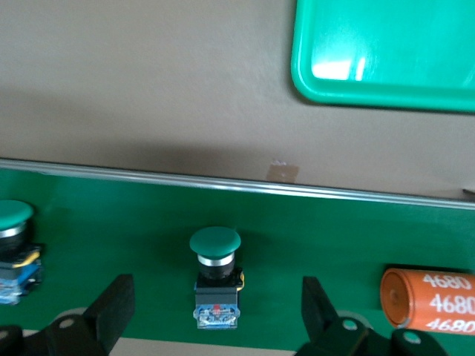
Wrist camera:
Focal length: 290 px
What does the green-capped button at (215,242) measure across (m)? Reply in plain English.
Measured across, the green-capped button at (215,242) comes to 0.039 m.
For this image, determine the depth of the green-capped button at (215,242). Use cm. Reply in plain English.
The green-capped button at (215,242) is at a depth of 22.4 cm.
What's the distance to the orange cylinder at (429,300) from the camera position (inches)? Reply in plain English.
From where the picture was taken, the orange cylinder at (429,300) is about 8.2 in away.
